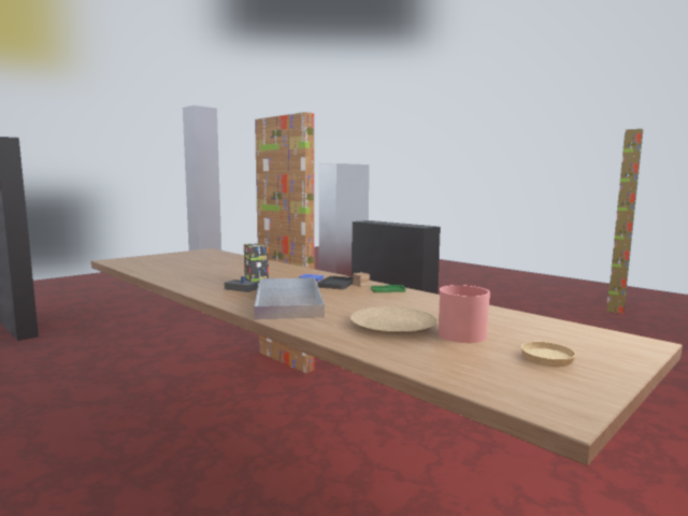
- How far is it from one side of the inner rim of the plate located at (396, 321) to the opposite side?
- around 19cm
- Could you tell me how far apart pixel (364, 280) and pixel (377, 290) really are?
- around 9cm
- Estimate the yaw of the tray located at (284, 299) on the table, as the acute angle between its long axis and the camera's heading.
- around 8°
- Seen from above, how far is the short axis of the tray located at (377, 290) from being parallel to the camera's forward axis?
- around 8°
